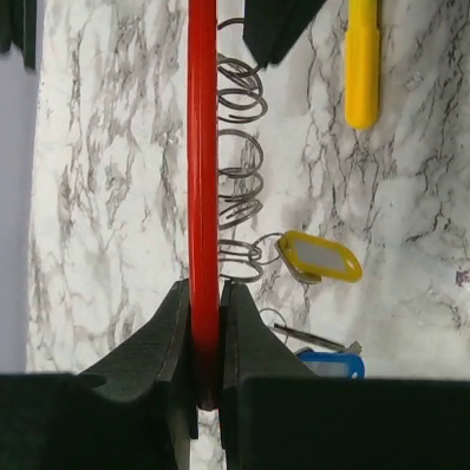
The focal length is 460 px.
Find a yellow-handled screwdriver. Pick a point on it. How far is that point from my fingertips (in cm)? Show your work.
Where the fingertips would meet: pixel (214, 293), depth ≈ 14.9 cm
Yellow-handled screwdriver: pixel (361, 39), depth ≈ 26.3 cm
Ahead = object depth - fingertip depth = 26.3 - 14.9 = 11.4 cm
Right of the fingertips ≈ 7.9 cm
Down from the fingertips ≈ -13.0 cm
Distance = sqrt(ahead^2 + right^2 + down^2) = sqrt(11.4^2 + 7.9^2 + (-13.0)^2) = 19.0 cm
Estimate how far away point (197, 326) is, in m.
0.10
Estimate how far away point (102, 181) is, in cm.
48.5
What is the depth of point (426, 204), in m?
0.27
